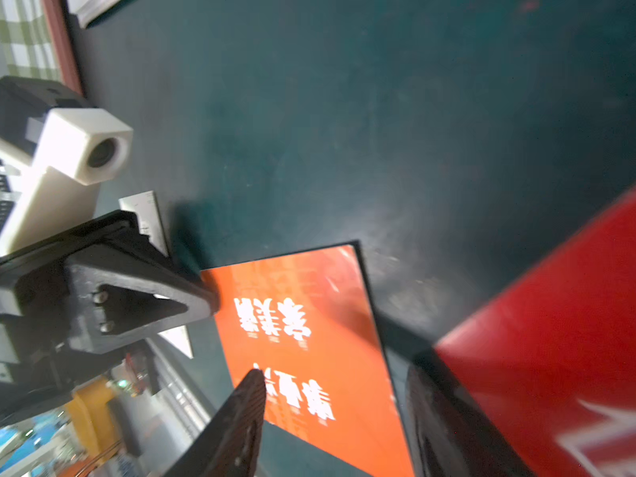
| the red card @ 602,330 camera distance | 0.06 m |
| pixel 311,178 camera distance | 0.11 m |
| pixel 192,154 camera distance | 0.17 m |
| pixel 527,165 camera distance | 0.06 m |
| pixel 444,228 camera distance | 0.08 m |
